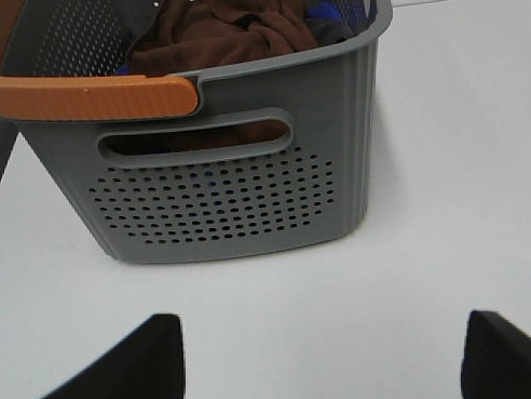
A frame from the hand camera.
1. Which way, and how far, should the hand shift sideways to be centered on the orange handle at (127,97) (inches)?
In the left-right direction, the orange handle at (127,97) is displaced from the claw by 4 inches to the left.
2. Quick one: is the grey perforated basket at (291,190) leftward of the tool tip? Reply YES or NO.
YES.
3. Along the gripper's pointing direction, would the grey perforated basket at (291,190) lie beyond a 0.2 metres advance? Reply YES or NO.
YES.
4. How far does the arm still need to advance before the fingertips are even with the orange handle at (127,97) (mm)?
The axial distance from the jaws to the orange handle at (127,97) is 205 millimetres.
